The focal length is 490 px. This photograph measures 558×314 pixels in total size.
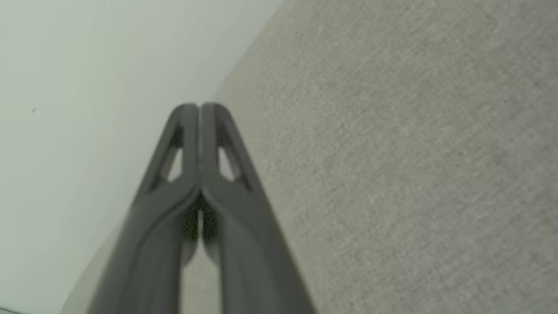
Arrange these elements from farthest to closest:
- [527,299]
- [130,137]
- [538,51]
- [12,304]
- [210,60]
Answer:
[12,304]
[130,137]
[210,60]
[538,51]
[527,299]

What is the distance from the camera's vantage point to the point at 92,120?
0.72m

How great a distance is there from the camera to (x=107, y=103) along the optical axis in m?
0.69

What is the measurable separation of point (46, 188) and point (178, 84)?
331 millimetres

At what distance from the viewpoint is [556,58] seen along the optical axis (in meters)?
0.19

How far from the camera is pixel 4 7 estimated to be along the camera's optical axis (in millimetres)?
574

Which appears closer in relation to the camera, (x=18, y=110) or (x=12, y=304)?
(x=18, y=110)

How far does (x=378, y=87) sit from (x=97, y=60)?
49.7 centimetres

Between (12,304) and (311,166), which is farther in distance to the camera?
(12,304)

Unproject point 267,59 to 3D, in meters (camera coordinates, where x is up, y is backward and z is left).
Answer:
(0.082, -0.405, 0.010)

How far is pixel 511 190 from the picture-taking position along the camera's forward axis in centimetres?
18.8

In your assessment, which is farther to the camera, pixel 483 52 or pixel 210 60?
pixel 210 60

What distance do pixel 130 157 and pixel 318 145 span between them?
55.0 cm

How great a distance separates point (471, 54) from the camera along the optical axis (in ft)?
0.73

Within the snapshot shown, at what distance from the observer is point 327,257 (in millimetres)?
252

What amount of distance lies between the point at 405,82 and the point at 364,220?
2.76 inches

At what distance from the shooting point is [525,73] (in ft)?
0.65

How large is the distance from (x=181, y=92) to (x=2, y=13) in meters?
0.27

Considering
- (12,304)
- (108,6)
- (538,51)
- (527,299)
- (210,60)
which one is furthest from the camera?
(12,304)

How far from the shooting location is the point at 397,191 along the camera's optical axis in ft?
0.75

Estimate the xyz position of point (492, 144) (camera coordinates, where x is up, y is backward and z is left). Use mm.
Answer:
(6, -199, -80)

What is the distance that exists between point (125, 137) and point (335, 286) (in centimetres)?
57.6

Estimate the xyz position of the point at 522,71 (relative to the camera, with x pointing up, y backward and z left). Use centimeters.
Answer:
(3.3, -19.9, -9.2)
